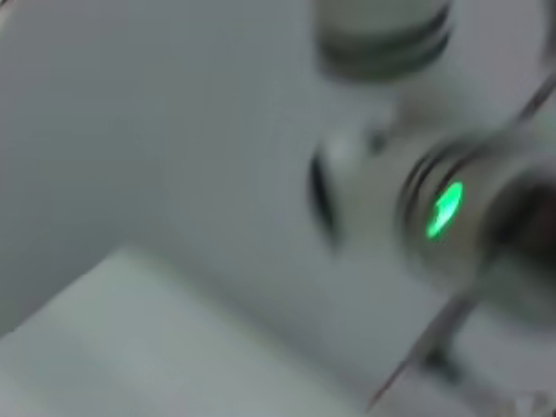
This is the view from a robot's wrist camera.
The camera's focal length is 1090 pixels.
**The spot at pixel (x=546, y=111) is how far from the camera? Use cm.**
Around 70 cm.

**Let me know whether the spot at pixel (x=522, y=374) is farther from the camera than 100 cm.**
No.

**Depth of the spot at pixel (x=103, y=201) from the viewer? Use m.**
0.76 m from the camera.

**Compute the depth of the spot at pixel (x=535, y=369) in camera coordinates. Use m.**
It's about 0.74 m away.

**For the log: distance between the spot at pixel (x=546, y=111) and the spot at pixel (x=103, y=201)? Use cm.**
They're about 30 cm apart.

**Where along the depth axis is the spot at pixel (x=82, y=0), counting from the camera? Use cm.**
I'd estimate 73 cm.

